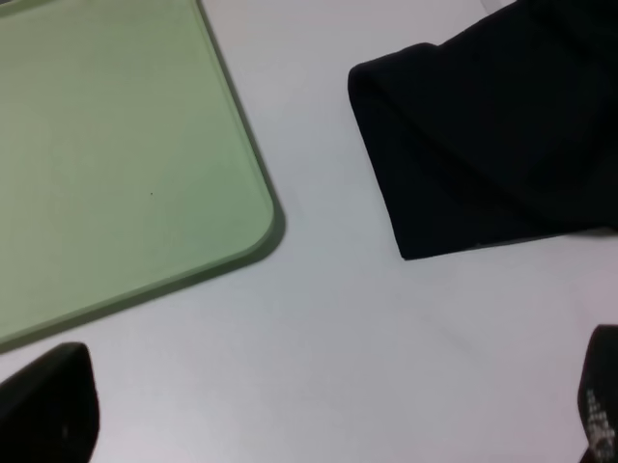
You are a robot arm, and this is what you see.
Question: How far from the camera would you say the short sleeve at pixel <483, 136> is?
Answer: 16.8 inches.

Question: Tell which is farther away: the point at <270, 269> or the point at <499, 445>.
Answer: The point at <270, 269>.

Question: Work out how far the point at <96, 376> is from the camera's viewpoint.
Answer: 15.2 inches.

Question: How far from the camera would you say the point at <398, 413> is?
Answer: 13.7 inches.

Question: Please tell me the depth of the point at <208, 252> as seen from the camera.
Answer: 16.7 inches.

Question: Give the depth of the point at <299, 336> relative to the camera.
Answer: 15.1 inches.

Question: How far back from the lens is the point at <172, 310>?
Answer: 16.0 inches.

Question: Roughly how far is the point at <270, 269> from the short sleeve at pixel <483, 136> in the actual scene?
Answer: 7.1 inches.

